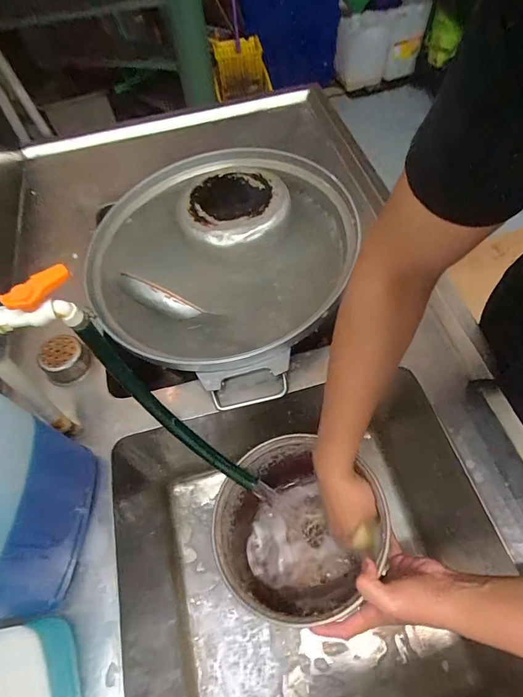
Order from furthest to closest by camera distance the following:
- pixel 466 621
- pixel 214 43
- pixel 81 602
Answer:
1. pixel 214 43
2. pixel 81 602
3. pixel 466 621

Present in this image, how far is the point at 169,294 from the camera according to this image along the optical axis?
595 millimetres

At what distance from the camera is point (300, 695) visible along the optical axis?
2.070 ft

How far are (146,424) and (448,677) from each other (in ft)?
2.10

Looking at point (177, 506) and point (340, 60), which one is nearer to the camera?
point (177, 506)

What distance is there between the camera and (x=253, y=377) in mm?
575

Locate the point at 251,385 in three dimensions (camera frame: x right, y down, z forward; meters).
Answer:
(-0.014, 0.055, 0.576)

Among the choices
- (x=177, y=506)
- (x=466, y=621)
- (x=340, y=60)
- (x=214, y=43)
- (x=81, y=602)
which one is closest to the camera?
(x=466, y=621)

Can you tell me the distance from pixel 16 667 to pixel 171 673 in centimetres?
38.4

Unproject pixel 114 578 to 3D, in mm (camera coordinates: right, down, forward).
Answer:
(-178, 278, 463)

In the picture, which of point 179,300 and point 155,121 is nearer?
point 179,300

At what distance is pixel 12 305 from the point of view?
0.35 m

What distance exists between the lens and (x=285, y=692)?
24.96 inches

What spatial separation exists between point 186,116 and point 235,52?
1068mm

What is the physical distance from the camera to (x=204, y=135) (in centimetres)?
98.4

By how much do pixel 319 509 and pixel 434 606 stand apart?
0.777 feet

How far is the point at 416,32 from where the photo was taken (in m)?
2.11

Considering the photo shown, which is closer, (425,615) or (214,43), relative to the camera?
(425,615)

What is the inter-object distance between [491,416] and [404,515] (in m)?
0.31

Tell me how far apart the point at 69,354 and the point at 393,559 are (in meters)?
0.54

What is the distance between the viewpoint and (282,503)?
2.109ft

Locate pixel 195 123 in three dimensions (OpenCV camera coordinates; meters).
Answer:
(-0.163, -0.559, 0.951)

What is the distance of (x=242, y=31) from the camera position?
64.73 inches
